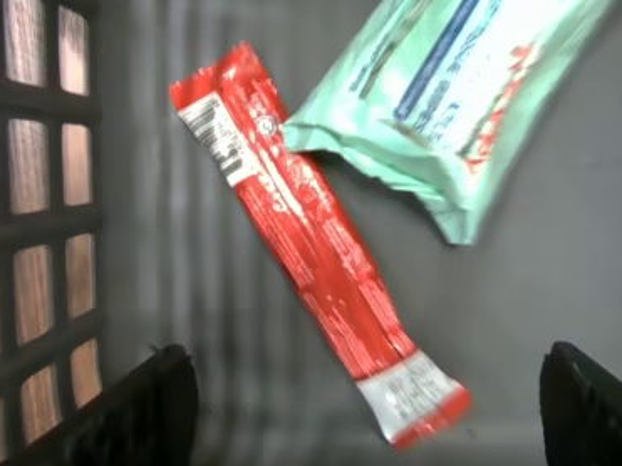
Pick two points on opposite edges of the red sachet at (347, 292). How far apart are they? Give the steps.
Actual span ≈ 16.5 cm
Opposite edges: (207, 67), (434, 431)
Span in the image = √((434 - 207)² + (431 - 67)²) = 429 px
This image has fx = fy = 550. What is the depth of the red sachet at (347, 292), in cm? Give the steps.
Distance = focal length × actual span / span in the image = 550 × 16.5 / 429 = 21.2 cm
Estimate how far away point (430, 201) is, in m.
0.205
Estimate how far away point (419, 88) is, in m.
0.193
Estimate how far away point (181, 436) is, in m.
0.089
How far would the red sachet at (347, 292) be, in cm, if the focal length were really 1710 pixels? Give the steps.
Distance = focal length × actual span / span in the image = 1710 × 16.5 / 429 = 65.8 cm
